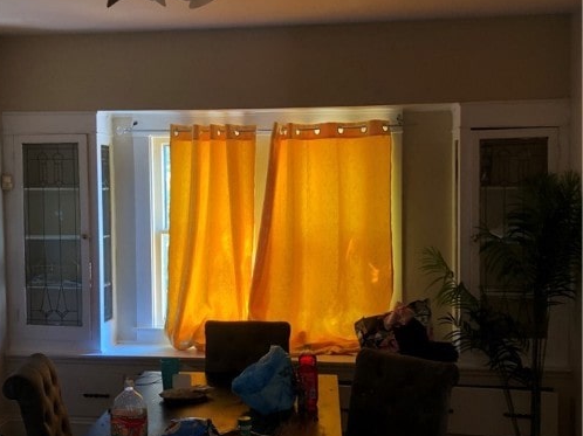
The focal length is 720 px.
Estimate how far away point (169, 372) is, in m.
3.184
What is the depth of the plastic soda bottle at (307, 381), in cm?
280.3
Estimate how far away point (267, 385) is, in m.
2.791
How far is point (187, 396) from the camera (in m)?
2.951
